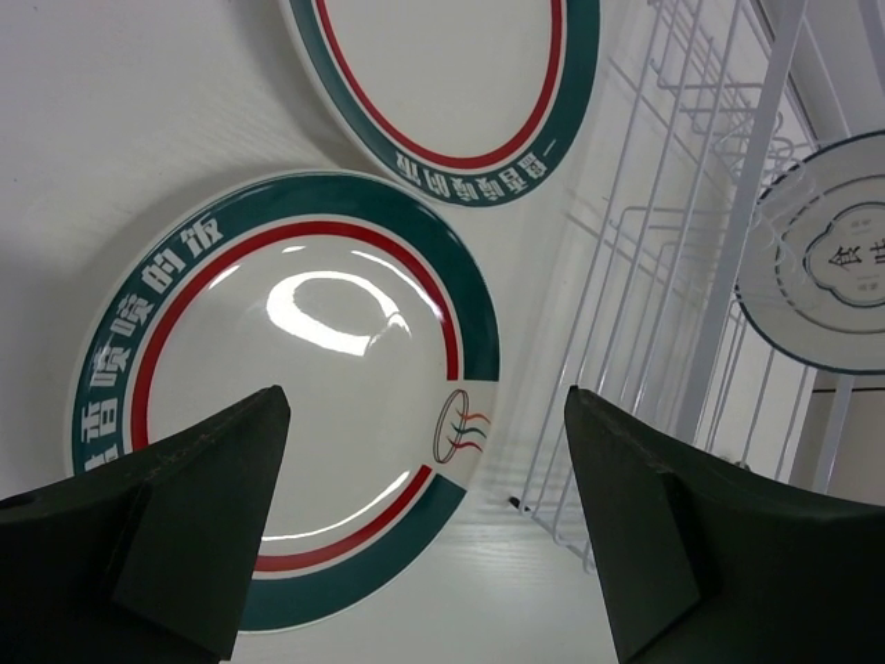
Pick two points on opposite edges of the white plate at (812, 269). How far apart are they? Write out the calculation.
Real span ≈ 16.8 cm
Edges: (811, 157), (811, 364)
Span in pixels = 364 - 157 = 207 px
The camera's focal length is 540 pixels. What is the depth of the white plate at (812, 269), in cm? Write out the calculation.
Distance = focal length · real span / span in pixels = 540 · 16.8 / 207 = 43.8 cm
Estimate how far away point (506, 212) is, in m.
0.315
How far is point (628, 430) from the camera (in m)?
0.107
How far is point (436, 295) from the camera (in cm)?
27.7
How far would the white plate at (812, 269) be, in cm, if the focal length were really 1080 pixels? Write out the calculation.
Distance = focal length · real span / span in pixels = 1080 · 16.8 / 207 = 87.7 cm
